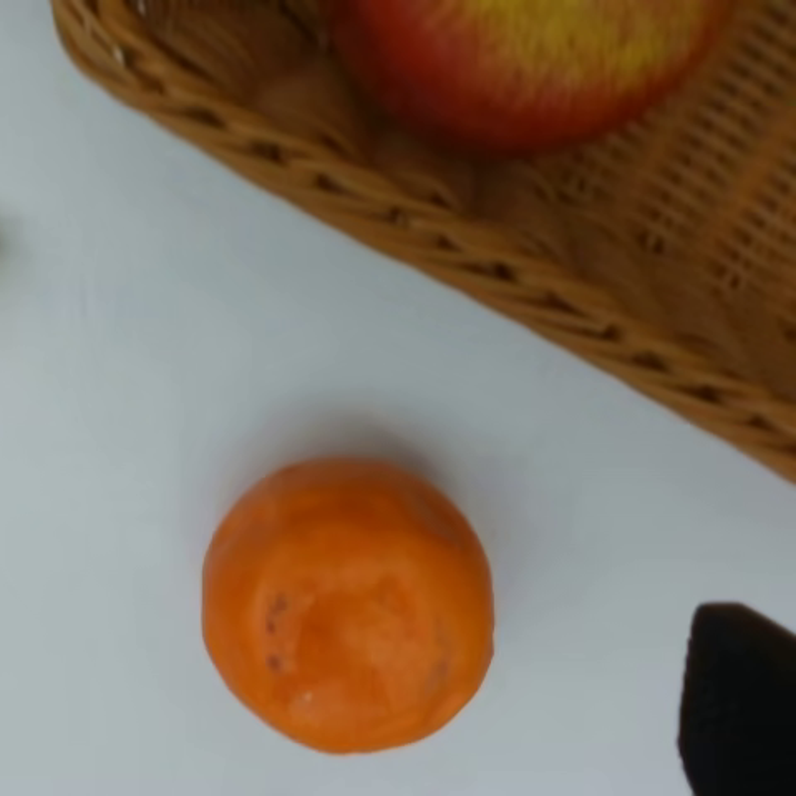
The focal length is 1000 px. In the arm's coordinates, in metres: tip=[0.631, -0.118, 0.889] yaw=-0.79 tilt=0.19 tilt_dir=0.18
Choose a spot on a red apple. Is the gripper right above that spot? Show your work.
Red apple: pixel (485, 75)
Where the gripper would land: (221, 391)
Gap right in the image ≈ 0.043 m
Gap up in the image ≈ 0.073 m
Image right, in the arm's axes = (cos(yaw), sin(yaw)) = (cos(-0.79), sin(-0.79)) = (0.704, -0.710)
Image up, in the arm's axes = (-sin(yaw), cos(yaw)) = (0.710, 0.704)
Move = gap right * image right + gap up * image up = 0.043 * (0.704, -0.710) + 0.073 * (0.710, 0.704) = (0.082, 0.021) m
Target = tip + move = (0.631, -0.118) + (0.082, 0.021) = (0.713, -0.097) m
Length of the move = sqrt(0.082^2 + 0.021^2) = 0.085 m
Lined up (within 0.02 m)? 0.085 >= 0.02, so no
